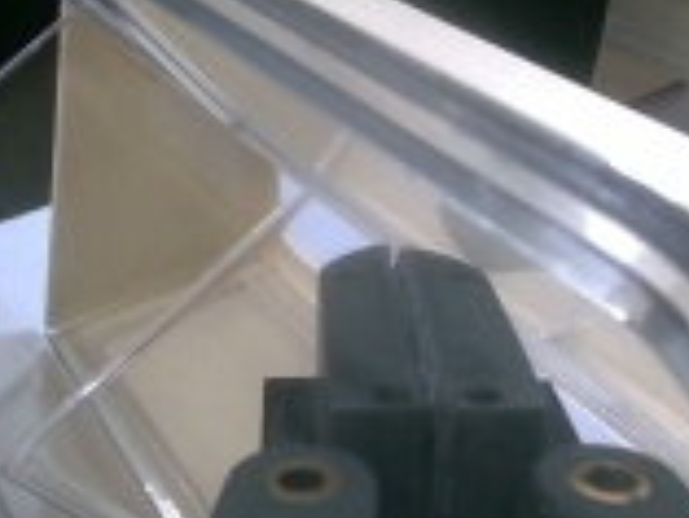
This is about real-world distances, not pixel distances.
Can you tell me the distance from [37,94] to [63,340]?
3.45 inches

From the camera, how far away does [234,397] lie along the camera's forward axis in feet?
1.004

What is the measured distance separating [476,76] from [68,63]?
0.146 metres

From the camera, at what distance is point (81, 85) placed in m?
0.306

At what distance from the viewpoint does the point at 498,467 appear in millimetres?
79

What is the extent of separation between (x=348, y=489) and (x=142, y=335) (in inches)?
10.62

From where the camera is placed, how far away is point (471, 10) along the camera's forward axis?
146.3cm

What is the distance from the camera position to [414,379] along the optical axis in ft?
0.276

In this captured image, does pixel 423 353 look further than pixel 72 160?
No

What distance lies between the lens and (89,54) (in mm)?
304

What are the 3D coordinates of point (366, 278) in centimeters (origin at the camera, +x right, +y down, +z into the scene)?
(0.2, 0.2, 11.1)

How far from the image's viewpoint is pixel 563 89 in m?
0.208

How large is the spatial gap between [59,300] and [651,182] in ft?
0.742

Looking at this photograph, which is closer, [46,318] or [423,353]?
[423,353]

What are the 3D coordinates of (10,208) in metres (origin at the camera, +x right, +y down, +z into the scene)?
(-0.113, -0.017, 0.318)

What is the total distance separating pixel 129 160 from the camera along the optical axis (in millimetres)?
330

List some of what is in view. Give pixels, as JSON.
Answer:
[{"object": "clear sheet", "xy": [520, 212]}]
